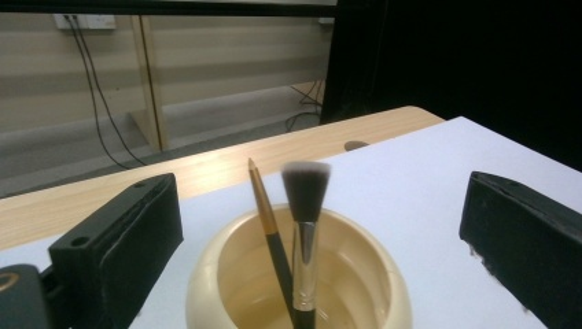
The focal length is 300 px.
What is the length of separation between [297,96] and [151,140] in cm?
95.7

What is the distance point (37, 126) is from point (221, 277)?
4.267 ft

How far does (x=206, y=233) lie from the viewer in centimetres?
26.4

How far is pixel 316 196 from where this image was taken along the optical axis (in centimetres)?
15.1

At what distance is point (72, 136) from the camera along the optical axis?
1.237 m

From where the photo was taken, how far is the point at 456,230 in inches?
12.11

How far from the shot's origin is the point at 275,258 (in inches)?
6.09

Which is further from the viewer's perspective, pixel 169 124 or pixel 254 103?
pixel 254 103

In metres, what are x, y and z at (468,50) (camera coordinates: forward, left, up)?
(1.031, -0.619, 0.401)

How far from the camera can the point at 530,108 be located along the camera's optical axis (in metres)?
0.913

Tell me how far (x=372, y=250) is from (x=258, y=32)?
1.495 metres

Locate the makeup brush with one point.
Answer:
[302,233]

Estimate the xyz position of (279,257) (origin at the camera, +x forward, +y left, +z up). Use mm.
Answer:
(154, 6, -48)

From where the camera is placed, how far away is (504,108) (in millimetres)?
978

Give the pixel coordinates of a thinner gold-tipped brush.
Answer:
(271, 237)

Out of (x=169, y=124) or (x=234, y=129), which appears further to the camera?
(x=234, y=129)

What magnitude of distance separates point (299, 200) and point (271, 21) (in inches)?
59.43

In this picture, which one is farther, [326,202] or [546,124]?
[546,124]

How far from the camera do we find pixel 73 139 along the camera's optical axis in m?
1.245
